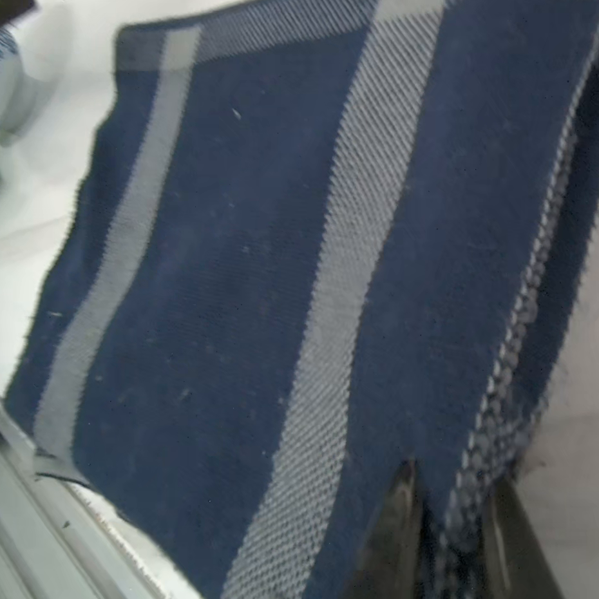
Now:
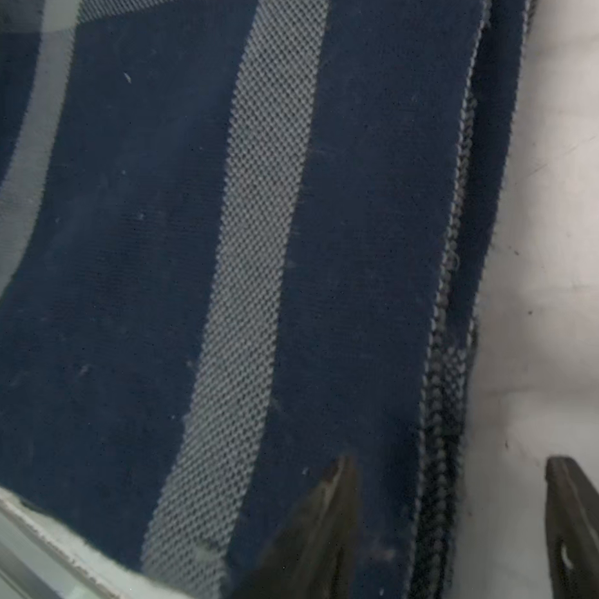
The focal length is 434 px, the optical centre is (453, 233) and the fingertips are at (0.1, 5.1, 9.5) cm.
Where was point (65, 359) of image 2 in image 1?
[168, 380]
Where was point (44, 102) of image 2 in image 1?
[159, 134]
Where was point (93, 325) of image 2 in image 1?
[195, 350]
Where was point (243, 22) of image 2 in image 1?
[350, 63]
